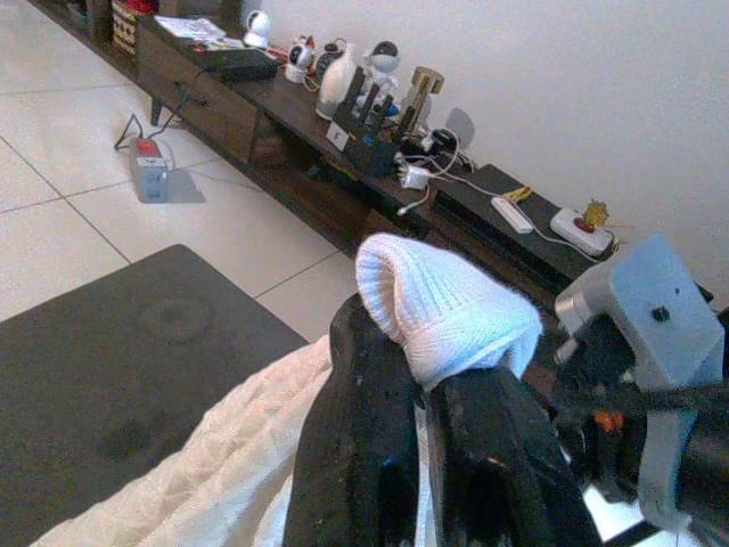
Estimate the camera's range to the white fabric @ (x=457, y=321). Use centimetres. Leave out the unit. 7
